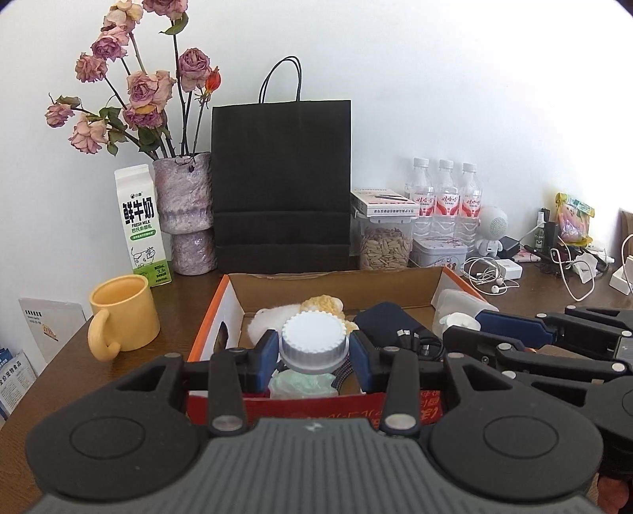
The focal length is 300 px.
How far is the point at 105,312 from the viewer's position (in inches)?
11.88

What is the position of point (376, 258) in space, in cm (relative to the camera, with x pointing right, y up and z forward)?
(11.7, 1.0, 55.4)

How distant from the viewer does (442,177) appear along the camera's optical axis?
58.5cm

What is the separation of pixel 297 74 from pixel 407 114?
9.81 inches

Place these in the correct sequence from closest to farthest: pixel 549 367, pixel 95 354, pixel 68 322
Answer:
pixel 549 367, pixel 95 354, pixel 68 322

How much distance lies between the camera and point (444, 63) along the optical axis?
51.1cm

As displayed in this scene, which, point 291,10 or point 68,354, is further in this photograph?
point 291,10

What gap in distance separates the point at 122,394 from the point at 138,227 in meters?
0.500

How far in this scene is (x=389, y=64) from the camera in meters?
0.517

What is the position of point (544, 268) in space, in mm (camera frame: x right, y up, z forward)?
(584, -10, 582)

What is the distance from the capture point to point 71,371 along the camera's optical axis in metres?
0.282

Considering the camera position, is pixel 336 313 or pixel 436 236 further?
pixel 436 236

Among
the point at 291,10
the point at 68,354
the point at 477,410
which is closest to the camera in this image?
the point at 477,410

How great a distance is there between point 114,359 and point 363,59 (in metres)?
0.708

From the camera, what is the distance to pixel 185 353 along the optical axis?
1.143ft

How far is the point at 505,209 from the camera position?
64.1cm

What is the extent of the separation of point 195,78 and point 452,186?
1.797 ft

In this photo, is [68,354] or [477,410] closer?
[477,410]

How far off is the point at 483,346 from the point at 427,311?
0.313m

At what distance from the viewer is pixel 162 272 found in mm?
523

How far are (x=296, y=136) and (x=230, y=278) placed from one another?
0.881 ft

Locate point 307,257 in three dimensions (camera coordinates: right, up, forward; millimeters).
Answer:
(-13, 12, 556)

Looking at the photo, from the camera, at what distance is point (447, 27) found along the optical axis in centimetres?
47.2
